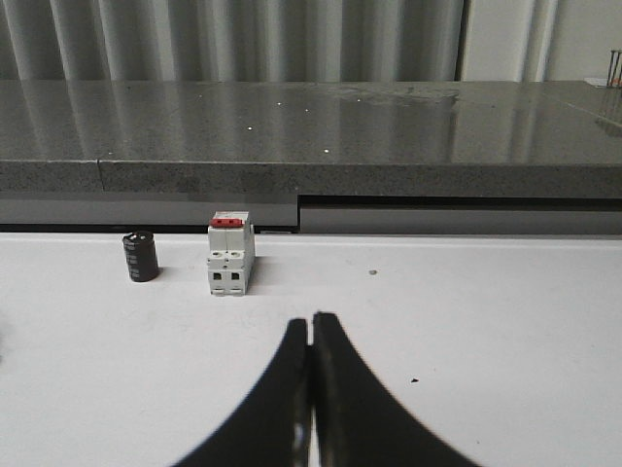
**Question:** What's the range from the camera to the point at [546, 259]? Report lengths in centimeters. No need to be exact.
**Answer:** I'd say 54 cm.

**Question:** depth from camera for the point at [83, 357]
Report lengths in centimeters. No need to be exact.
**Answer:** Maybe 40 cm.

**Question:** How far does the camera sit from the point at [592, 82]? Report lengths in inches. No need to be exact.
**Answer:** Looks like 42 in.

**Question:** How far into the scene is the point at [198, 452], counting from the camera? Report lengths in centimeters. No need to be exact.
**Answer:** It's 6 cm away.

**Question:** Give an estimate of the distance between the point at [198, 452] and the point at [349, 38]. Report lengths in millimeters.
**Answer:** It's about 1073 mm.

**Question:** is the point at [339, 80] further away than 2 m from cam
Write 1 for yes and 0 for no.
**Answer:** 0

